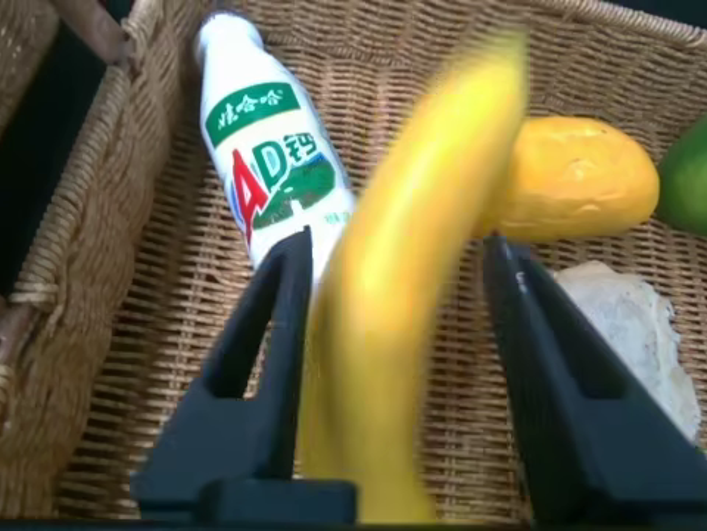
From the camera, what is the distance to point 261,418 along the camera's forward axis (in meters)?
0.07

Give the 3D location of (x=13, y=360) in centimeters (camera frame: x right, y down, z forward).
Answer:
(-9.4, 2.6, 13.2)

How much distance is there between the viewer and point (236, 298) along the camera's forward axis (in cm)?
21.5

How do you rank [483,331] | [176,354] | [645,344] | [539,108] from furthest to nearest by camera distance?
[539,108] > [483,331] > [176,354] > [645,344]

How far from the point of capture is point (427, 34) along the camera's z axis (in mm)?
262

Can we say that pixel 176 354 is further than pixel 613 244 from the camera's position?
No

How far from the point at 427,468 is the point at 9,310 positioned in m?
0.16

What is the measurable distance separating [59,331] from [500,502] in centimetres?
17.8

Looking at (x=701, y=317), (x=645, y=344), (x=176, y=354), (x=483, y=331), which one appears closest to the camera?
(x=645, y=344)

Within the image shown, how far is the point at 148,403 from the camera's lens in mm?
190

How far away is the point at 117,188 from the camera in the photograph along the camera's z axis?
178 millimetres

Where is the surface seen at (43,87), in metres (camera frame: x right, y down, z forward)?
(-0.155, -0.089, 0.241)

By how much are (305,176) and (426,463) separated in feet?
0.42

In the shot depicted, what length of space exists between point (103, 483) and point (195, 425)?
0.13 m

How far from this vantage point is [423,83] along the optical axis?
11.03 inches

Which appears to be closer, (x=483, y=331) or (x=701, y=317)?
(x=483, y=331)

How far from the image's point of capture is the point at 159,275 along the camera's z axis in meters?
0.21

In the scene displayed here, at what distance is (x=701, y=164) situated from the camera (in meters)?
0.23

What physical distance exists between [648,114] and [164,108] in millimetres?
281

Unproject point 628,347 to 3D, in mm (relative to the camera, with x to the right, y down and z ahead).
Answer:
(105, 31, 180)

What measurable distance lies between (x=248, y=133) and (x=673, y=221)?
225mm

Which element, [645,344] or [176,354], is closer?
[645,344]

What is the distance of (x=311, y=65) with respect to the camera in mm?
270
